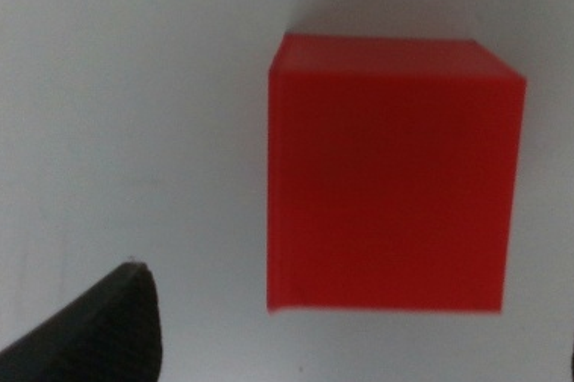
For the TCP to aim directly at the red cube, the required in-plane correction is 0.006m right and 0.016m up.
Measured along the approach axis, the fingertips are short of the red cube by 0.026m.
